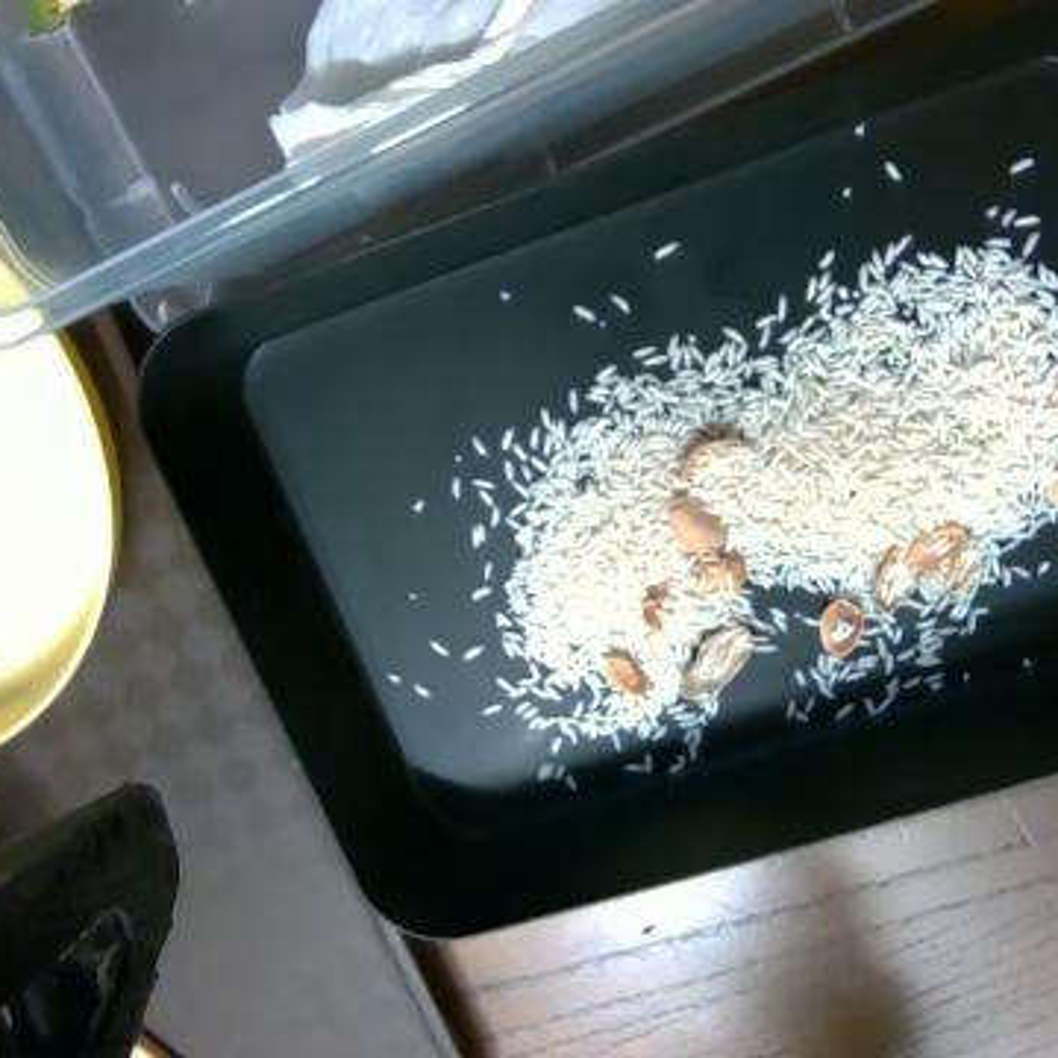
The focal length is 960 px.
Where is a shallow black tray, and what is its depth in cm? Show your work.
Location: (324, 386)
Edge pixels: (657, 144), (850, 826)
Size in the image = sqrt((850 - 657)**2 + (826 - 144)**2) = 709 px
Physical size ~ 20.0 cm
Depth = focal length * physical size / size in the image = 960 * 20.0 / 709 = 27.1 cm
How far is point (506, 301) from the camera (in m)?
0.267
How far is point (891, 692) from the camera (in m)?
0.293
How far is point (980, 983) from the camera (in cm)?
32.3
